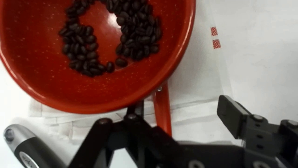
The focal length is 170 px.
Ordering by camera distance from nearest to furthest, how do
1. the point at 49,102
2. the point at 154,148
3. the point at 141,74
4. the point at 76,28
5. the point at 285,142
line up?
1. the point at 154,148
2. the point at 285,142
3. the point at 49,102
4. the point at 141,74
5. the point at 76,28

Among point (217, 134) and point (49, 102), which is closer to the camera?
point (49, 102)

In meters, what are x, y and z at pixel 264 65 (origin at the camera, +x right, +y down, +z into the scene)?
(0.132, -0.021, 0.195)

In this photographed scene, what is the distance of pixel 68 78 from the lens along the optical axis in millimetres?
176

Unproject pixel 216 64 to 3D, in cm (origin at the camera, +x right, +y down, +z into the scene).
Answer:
(7.5, -2.2, 19.0)

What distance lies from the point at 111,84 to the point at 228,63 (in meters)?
0.135

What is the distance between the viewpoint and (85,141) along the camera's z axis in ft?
0.316

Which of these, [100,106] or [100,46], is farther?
[100,46]

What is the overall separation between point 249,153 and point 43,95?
0.147 metres

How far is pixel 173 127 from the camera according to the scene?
198 millimetres

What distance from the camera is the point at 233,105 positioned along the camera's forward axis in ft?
0.451

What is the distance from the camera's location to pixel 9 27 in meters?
0.155

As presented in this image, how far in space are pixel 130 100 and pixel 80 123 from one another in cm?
9.8

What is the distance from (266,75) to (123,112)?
6.58 inches

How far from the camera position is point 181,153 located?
3.10 inches

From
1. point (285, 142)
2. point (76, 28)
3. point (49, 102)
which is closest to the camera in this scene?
point (285, 142)

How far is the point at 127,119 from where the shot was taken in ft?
0.392

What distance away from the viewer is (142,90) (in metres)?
0.130

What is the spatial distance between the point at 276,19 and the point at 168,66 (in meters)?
0.160

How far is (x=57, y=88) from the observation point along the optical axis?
0.159m

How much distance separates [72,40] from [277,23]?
0.233m

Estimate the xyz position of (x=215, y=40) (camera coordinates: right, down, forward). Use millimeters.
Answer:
(76, -50, 194)
